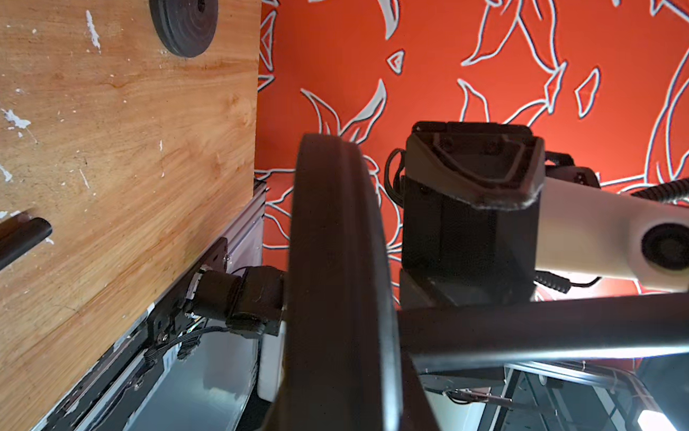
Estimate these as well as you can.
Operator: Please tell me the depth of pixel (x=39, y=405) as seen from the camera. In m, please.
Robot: About 0.317 m from the camera.
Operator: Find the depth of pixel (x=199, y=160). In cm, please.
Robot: Estimated at 49.5 cm.
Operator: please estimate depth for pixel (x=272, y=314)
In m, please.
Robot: It's 0.530 m away.
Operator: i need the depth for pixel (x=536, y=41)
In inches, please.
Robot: I'd say 24.8 in.
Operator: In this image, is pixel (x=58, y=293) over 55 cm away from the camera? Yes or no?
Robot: no
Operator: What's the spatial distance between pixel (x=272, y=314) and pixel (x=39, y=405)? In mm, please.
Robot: My estimate is 261 mm.
